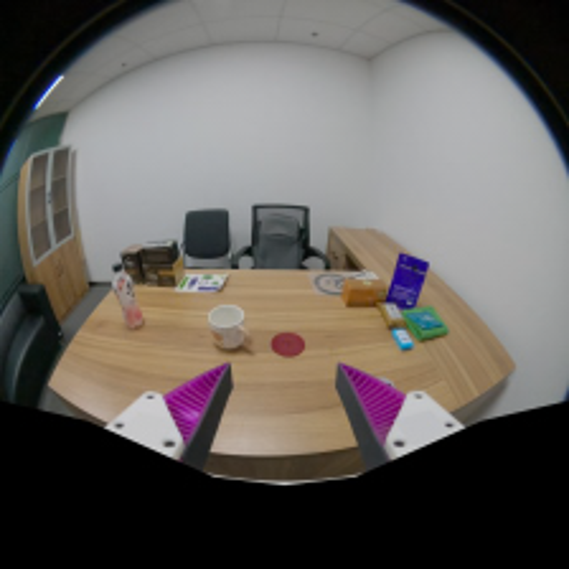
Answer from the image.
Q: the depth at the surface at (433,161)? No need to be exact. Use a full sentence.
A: The estimated depth of the surface at (433,161) from the camera is 0.94 m.
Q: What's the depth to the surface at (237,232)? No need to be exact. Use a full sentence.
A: The z-distance from the camera to the surface at (237,232) is 1.96 m.
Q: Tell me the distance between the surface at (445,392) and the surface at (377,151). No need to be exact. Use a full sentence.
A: A straight line from the surface at (445,392) to the surface at (377,151) would be 1.90 m long.
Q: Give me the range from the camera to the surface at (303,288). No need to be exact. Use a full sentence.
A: Looking through the camera, the surface at (303,288) is about 0.84 m away.
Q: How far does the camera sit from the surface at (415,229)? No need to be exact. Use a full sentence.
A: The surface at (415,229) is at a depth of 1.25 m.
